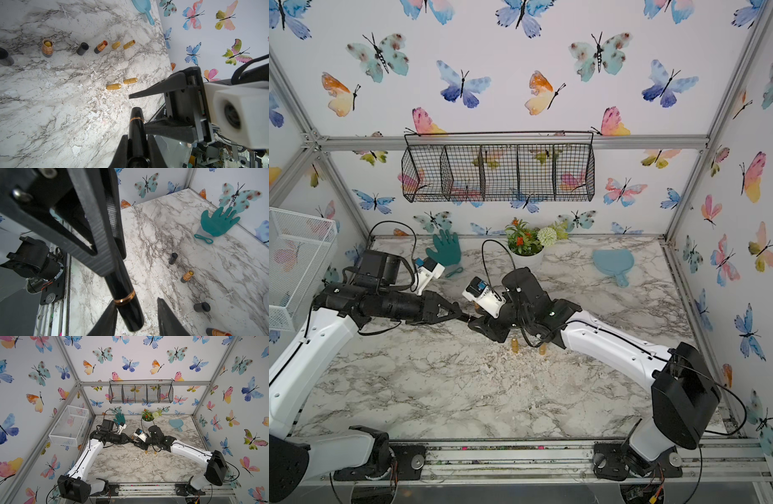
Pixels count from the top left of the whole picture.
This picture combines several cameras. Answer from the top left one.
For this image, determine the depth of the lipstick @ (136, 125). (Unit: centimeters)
10.9cm.
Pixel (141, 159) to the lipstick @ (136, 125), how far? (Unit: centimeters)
4.2cm.
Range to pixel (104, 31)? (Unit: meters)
0.346m.
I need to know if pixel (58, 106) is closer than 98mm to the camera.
No.
